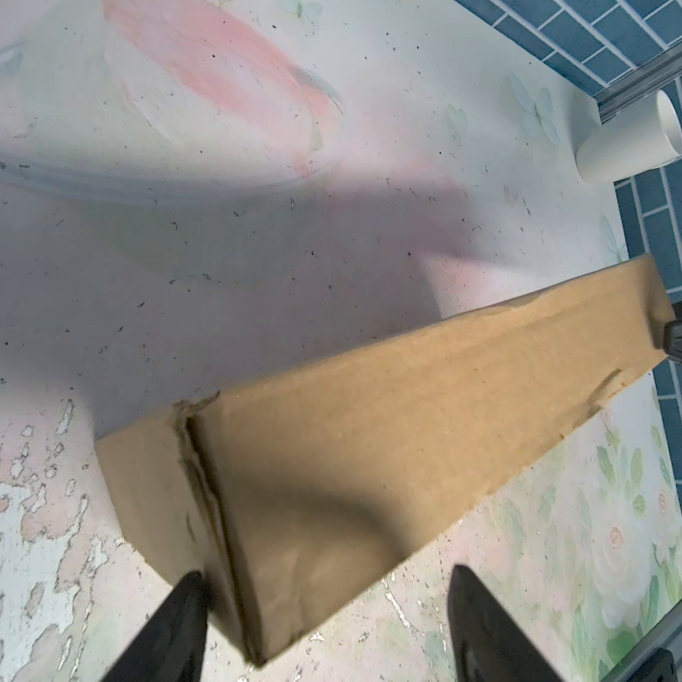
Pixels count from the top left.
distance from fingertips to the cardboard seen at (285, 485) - 2 cm
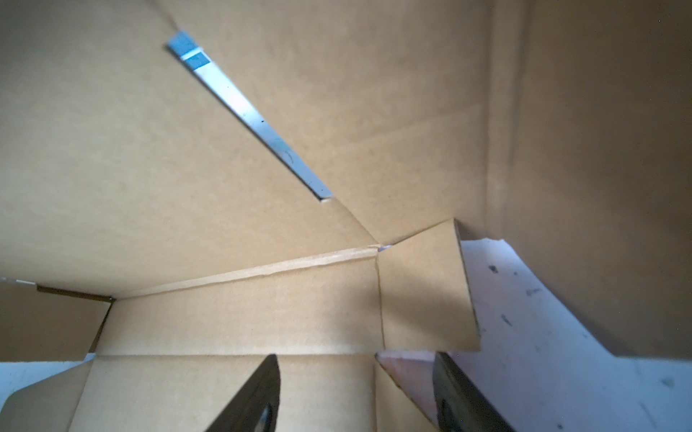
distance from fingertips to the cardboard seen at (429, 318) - 4 cm
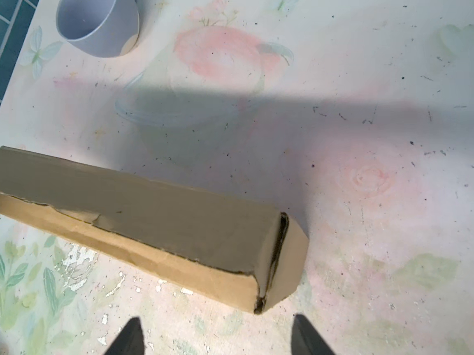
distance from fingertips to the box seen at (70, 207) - 14 cm
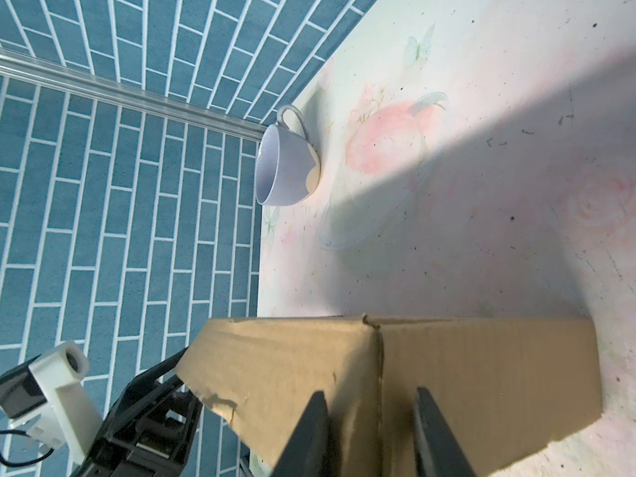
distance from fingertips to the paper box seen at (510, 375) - 6 cm
